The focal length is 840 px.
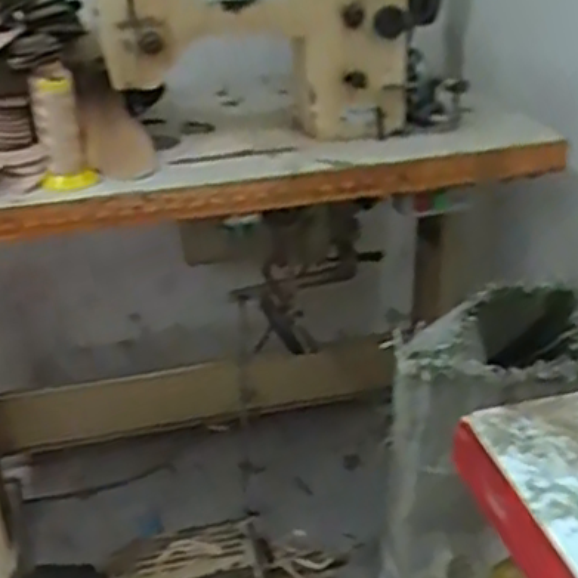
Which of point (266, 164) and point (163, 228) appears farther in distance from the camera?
point (163, 228)

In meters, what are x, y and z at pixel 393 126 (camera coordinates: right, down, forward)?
(0.130, -0.201, 1.063)

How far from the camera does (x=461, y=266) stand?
1376 millimetres

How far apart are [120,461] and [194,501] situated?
0.212m

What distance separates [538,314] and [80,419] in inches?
31.39

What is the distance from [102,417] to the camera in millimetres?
1418

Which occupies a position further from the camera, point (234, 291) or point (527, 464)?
point (234, 291)

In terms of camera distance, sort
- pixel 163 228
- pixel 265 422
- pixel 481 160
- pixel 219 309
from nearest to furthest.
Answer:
1. pixel 481 160
2. pixel 163 228
3. pixel 219 309
4. pixel 265 422

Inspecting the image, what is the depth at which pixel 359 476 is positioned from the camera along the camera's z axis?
1669 millimetres

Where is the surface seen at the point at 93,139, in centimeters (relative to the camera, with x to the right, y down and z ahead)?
(-25.6, -19.5, 112.7)

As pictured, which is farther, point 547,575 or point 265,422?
point 265,422

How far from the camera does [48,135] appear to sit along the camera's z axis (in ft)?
2.965

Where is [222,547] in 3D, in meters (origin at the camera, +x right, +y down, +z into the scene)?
(-0.109, 0.424, 1.359)

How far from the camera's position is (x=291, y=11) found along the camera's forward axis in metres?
1.079

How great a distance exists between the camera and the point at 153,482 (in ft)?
5.381

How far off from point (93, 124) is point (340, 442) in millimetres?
830

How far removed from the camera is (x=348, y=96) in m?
1.049

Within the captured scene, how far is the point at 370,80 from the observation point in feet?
3.391

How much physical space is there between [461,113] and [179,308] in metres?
0.650

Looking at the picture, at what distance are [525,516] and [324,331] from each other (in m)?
1.168

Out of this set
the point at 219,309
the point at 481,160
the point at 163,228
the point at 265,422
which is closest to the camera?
the point at 481,160

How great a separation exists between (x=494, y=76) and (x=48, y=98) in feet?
3.067

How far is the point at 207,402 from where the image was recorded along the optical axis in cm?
144.8
